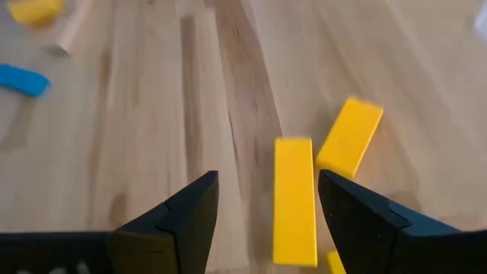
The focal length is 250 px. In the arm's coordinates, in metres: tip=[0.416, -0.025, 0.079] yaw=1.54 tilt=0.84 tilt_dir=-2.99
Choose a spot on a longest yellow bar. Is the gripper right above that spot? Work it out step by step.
Longest yellow bar: at (294, 199)
Going straight down, the gripper lands at: (283, 209)
Gap right in the image ~ 0.008 m
Gap up in the image ~ 0.006 m
Image right, in the arm's axes = (cos(yaw), sin(yaw)) = (cos(1.54), sin(1.54)) = (0.031, 1.000)
Image up, in the arm's axes = (-sin(yaw), cos(yaw)) = (-1.000, 0.031)
Move = gap right * image right + gap up * image up = 0.008 * (0.031, 1.000) + 0.006 * (-1.000, 0.031) = (-0.006, 0.008) m
New position = tip + move = (0.416, -0.025) + (-0.006, 0.008) = (0.410, -0.017) m
Distance to move = sqrt((-0.006)**2 + 0.008**2) = 0.010 m
Lined up (within 0.02 m)? 0.010 < 0.02, so yes
